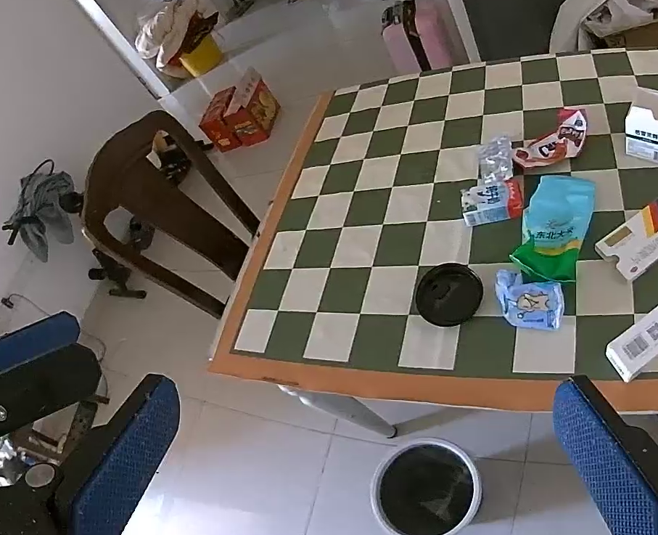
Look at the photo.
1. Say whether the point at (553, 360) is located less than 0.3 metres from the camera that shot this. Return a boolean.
False
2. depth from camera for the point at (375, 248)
Looks like 0.698 metres.
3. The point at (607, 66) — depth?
About 0.670 metres.
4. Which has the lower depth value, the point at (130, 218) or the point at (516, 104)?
The point at (516, 104) sits closer.
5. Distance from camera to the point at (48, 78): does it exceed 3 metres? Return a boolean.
False
